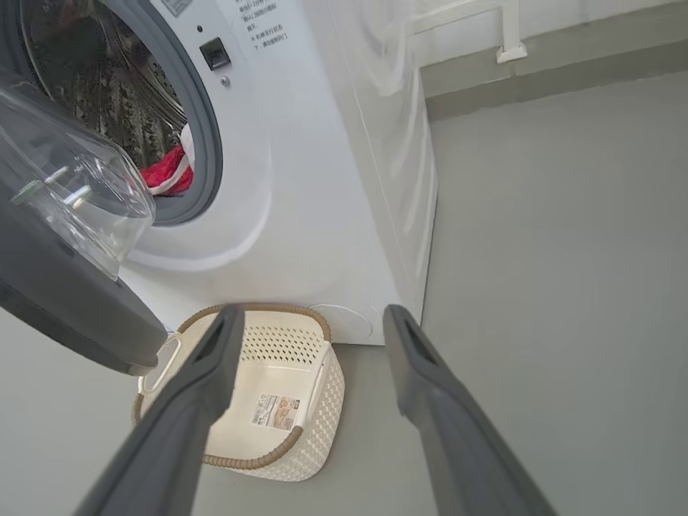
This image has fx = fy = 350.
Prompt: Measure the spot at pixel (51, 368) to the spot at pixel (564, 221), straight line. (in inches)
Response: 48.4

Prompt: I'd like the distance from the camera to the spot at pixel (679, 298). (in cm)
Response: 49.5

